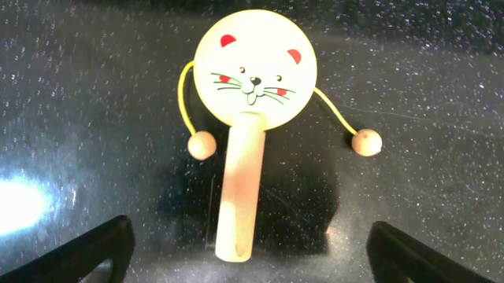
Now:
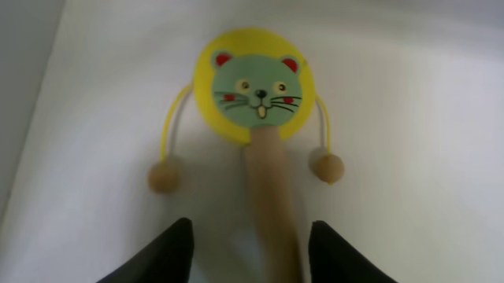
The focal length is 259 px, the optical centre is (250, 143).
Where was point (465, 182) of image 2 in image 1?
out of view
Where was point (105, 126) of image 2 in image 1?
out of view
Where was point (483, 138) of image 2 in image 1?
out of view
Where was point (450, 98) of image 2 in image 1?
out of view
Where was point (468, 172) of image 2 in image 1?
out of view
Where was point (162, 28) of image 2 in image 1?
out of view
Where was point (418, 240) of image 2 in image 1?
out of view
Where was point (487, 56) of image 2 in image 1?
out of view
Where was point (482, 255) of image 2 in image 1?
out of view
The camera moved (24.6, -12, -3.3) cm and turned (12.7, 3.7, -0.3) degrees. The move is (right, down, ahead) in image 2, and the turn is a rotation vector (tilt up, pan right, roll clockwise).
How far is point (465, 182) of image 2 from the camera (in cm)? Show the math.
Match in image 1: out of view, so can't triangulate
Depth by eye ≈ 12.4 cm
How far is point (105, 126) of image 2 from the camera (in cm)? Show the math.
Match in image 1: out of view, so can't triangulate
Depth by eye ≈ 10.4 cm
